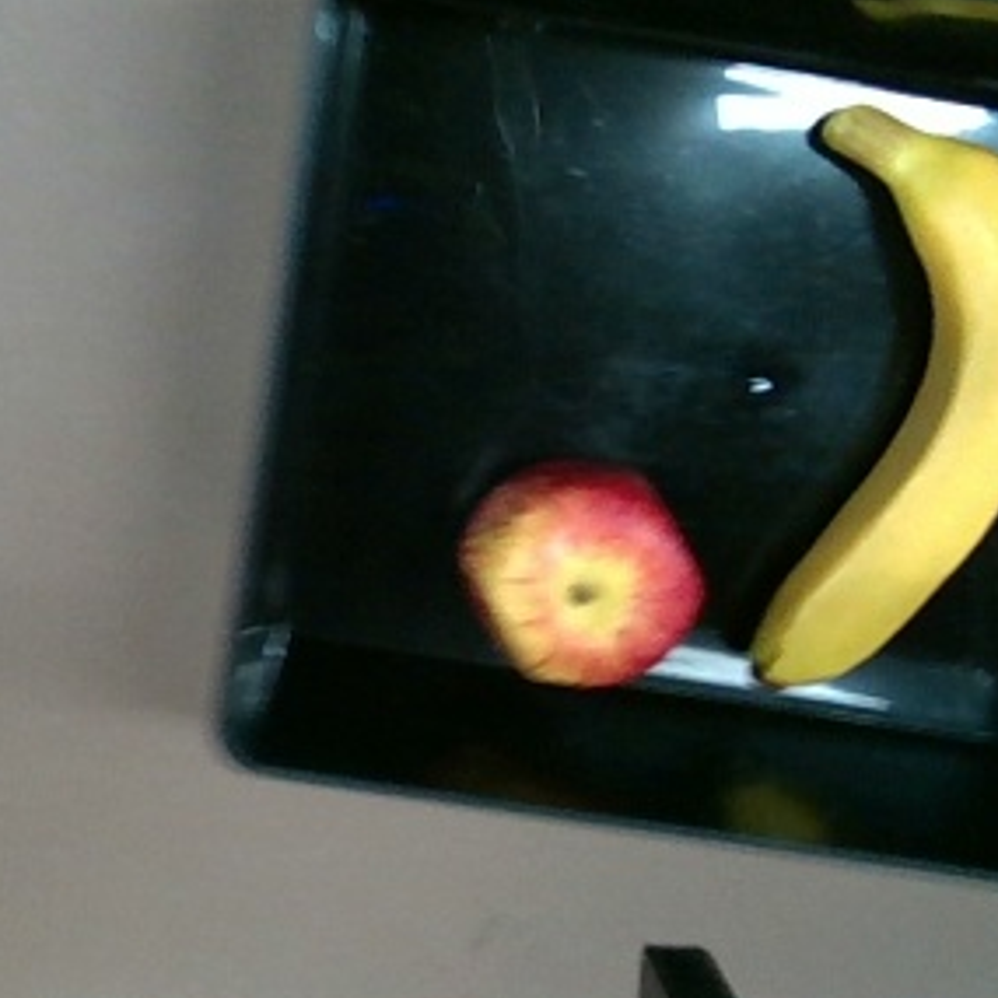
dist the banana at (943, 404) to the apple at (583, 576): 5 inches.
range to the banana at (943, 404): 17 inches.
